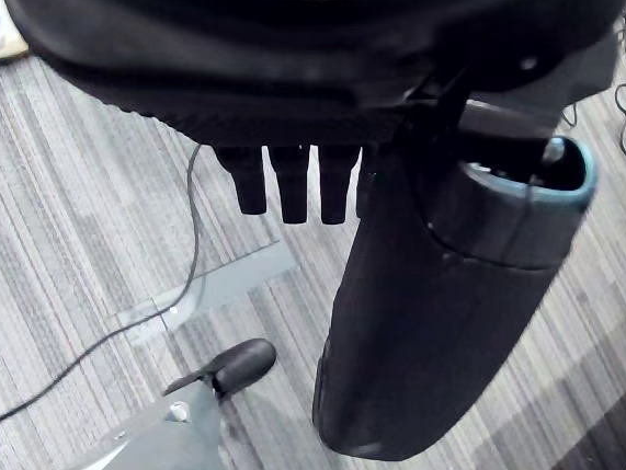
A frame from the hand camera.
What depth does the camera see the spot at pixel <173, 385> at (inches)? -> I'd say 22.4 inches.
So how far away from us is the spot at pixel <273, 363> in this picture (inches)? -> Looks like 23.7 inches.
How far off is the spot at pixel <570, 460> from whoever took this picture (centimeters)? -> 68.1 centimeters.
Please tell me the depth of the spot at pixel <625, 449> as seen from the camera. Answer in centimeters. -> The camera is 71.8 centimeters from the spot at pixel <625, 449>.
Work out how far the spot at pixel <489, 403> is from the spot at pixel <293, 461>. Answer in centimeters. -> About 41.9 centimeters, straight-line.
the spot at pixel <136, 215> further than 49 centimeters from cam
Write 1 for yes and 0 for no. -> 1
